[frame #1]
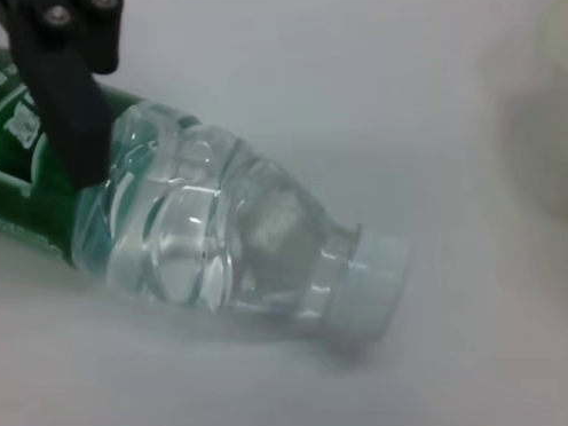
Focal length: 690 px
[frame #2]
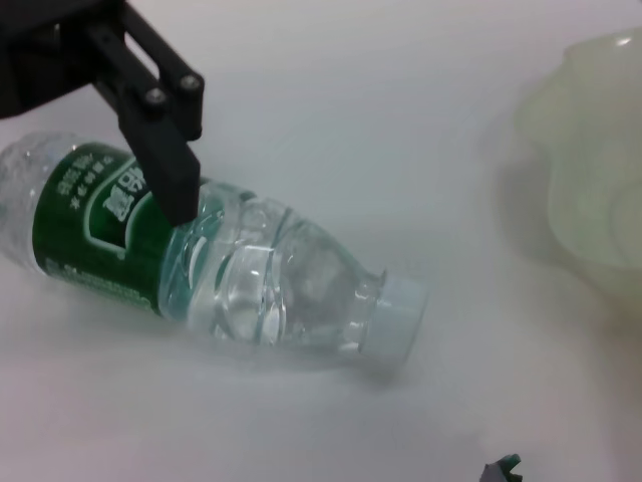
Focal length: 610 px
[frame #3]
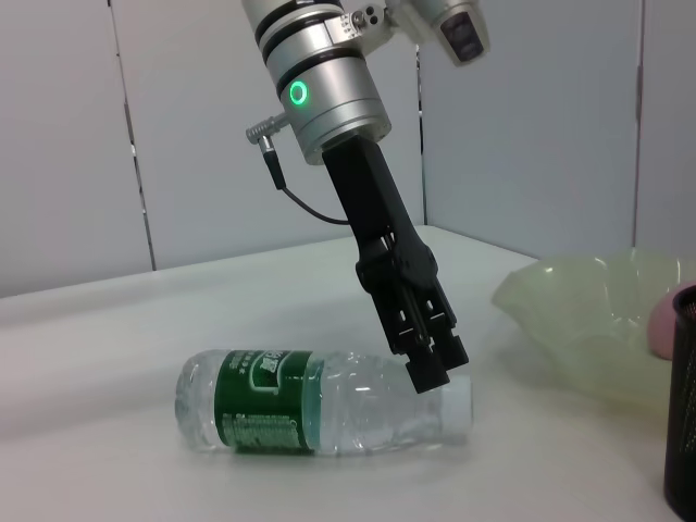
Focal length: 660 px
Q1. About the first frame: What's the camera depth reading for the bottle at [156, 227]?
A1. Somewhere near 198 mm.

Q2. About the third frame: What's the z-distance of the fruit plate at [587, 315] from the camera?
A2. The camera is 550 mm from the fruit plate at [587, 315].

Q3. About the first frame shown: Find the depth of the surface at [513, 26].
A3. 345 mm from the camera.

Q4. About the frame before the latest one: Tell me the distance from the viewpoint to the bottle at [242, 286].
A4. I'd say 223 mm.

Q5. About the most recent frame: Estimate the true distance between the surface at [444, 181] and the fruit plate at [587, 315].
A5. Just about 413 mm.

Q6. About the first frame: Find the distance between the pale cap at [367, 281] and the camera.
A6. Looks like 201 mm.

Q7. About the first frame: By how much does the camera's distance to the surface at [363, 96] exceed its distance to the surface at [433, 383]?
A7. That's about 77 mm.

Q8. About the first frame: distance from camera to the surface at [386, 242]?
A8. It's 207 mm away.

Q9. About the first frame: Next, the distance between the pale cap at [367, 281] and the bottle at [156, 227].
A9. It comes to 63 mm.

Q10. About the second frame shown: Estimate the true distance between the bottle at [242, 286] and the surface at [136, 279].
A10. approx 39 mm

